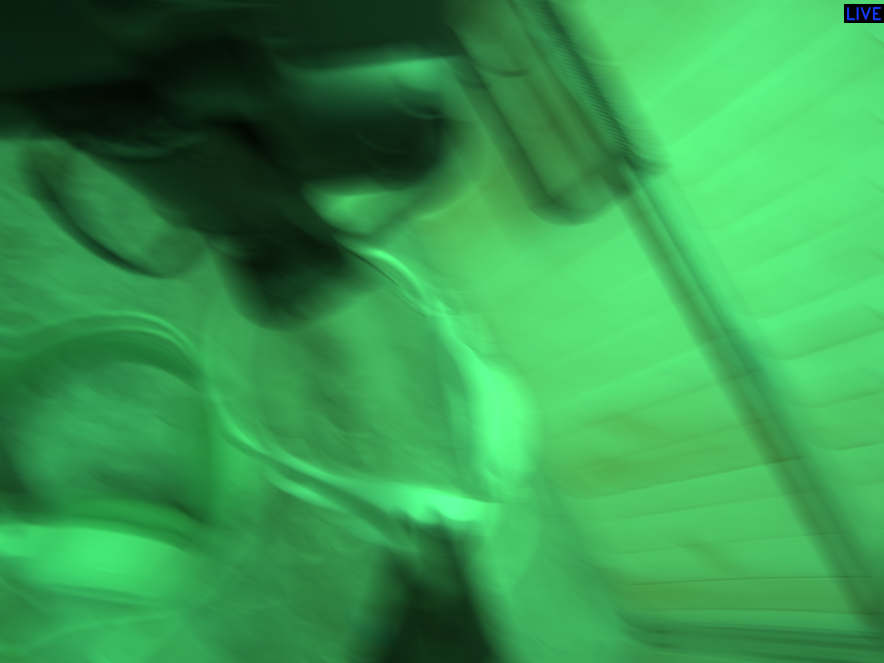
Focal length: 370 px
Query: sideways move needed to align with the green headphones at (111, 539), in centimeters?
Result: 18.9 cm to the left
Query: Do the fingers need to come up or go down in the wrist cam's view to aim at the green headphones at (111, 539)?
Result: down
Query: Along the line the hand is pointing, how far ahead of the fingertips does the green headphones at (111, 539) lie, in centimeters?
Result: 8.5 cm
